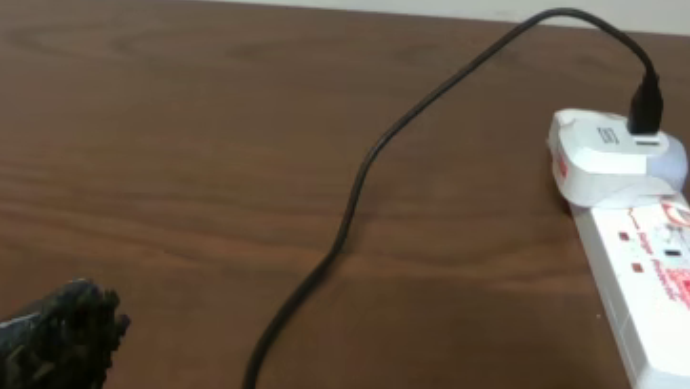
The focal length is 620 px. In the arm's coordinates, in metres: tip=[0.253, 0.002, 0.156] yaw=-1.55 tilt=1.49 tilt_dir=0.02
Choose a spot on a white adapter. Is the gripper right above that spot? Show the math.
White adapter: pixel (664, 281)
Going straight down, the gripper lands: below the image
Gap right in the image ~ 0.129 m
Gap up in the image ~ 0.147 m
Image right, in the arm's axes = (cos(yaw), sin(yaw)) = (cos(-1.55), sin(-1.55)) = (0.021, -1.000)
Image up, in the arm's axes = (-sin(yaw), cos(yaw)) = (1.000, 0.021)
Move = gap right * image right + gap up * image up = 0.129 * (0.021, -1.000) + 0.147 * (1.000, 0.021) = (0.150, -0.126) m
Goal = tip + move = (0.253, 0.002) + (0.150, -0.126) = (0.403, -0.124) m
Distance to move = sqrt(0.150**2 + (-0.126)**2) = 0.196 m
Lined up (within 0.02 m)? 0.196 >= 0.02, so no
